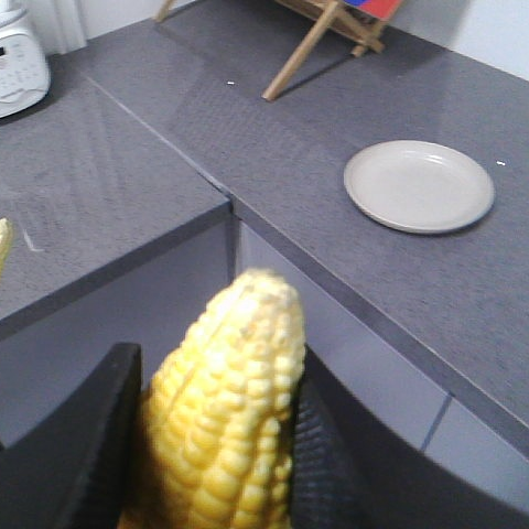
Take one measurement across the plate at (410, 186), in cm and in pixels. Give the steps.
Physical span ≈ 19.8 cm
Endpoints: (345, 186), (493, 186)
Span in pixels = 493 - 345 = 148 px
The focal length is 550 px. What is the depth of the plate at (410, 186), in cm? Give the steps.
Depth = focal length * physical span / span in pixels = 550 * 19.8 / 148 = 73.6 cm
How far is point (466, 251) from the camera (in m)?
0.714
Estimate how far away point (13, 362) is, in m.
0.769
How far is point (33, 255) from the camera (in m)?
0.761
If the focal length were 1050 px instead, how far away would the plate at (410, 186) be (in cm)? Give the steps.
Depth = focal length * physical span / span in pixels = 1050 * 19.8 / 148 = 140.5 cm
